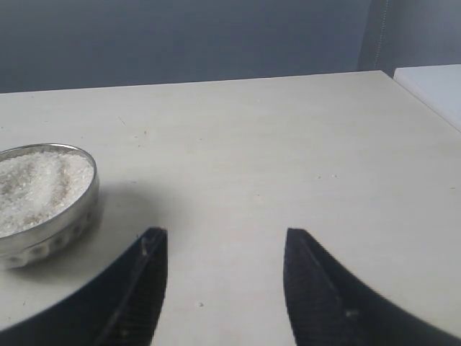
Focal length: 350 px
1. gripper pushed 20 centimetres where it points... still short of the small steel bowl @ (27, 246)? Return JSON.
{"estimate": false}
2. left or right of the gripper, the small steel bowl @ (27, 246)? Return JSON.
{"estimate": "left"}
